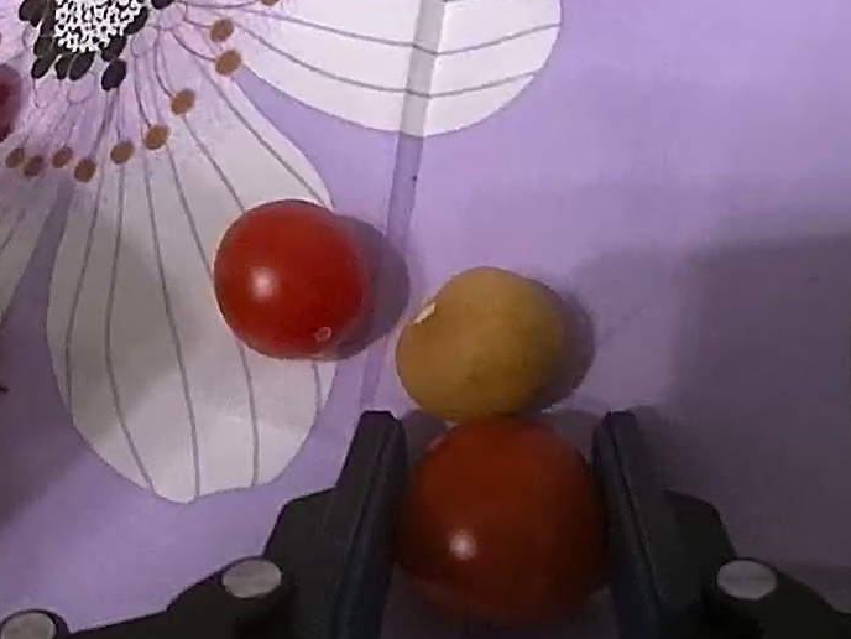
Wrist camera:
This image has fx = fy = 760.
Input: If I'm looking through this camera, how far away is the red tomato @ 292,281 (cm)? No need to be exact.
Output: I'd estimate 12 cm.
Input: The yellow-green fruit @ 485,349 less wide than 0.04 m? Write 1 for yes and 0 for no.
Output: 1
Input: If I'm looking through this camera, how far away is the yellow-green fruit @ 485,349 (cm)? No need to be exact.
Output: Somewhere near 12 cm.
